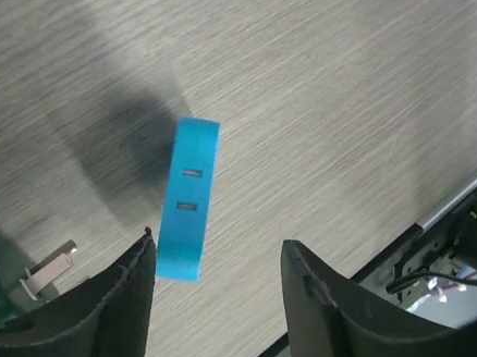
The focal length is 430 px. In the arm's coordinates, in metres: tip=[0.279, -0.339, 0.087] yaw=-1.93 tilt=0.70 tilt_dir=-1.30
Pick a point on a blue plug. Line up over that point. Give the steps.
Blue plug: at (188, 198)
Going straight down, the gripper lands at: (201, 224)
Offset right in the image ≈ -0.002 m
Offset up in the image ≈ 0.009 m
Image right, in the arm's axes = (cos(yaw), sin(yaw)) = (cos(-1.93), sin(-1.93)) = (-0.352, -0.936)
Image up, in the arm's axes = (-sin(yaw), cos(yaw)) = (0.936, -0.352)
Move = offset right × image right + offset up × image up = -0.002 × (-0.352, -0.936) + 0.009 × (0.936, -0.352) = (0.009, -0.001) m
Goal = tip + move = (0.279, -0.339) + (0.009, -0.001) = (0.288, -0.340) m
Distance to move = √(0.009² + (-0.001)²) = 0.009 m
Lined up before the move (within 0.02 m)? 0.009 < 0.02, so yes
